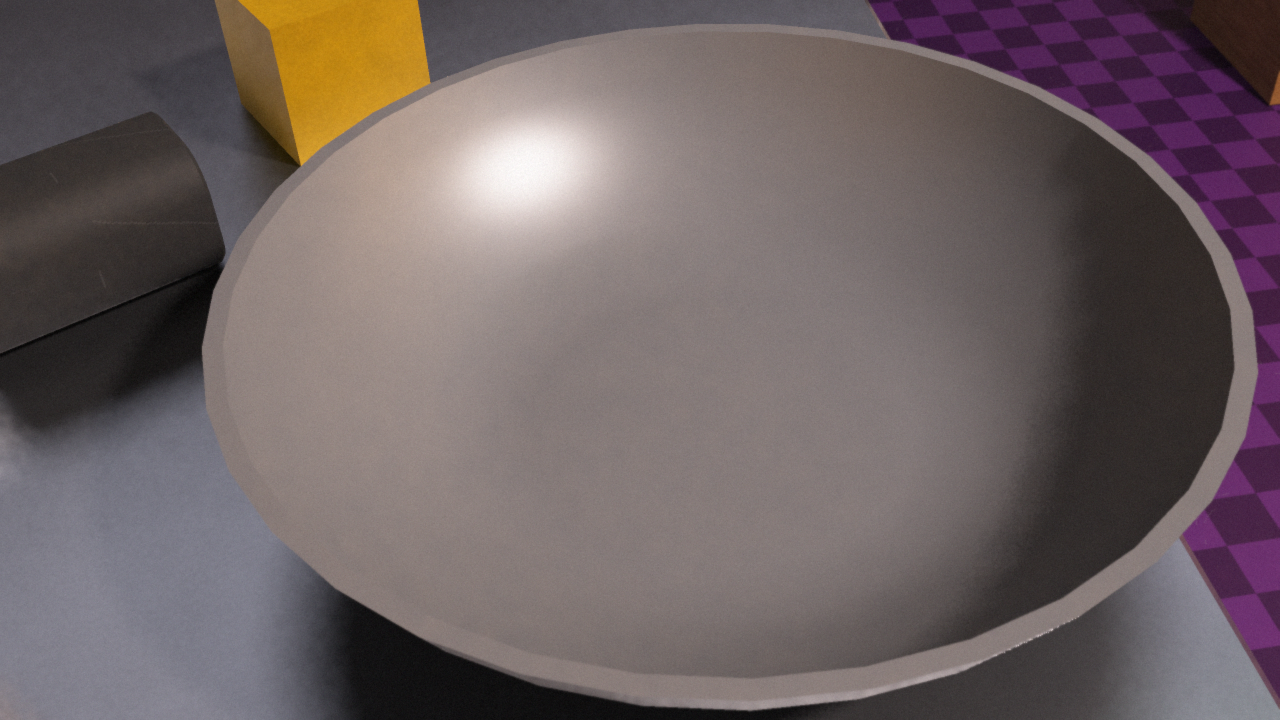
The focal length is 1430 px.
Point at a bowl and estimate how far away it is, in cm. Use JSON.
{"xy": [729, 364], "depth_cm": 24.5}
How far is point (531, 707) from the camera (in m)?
0.20
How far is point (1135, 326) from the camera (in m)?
0.22
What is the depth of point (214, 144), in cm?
31.0
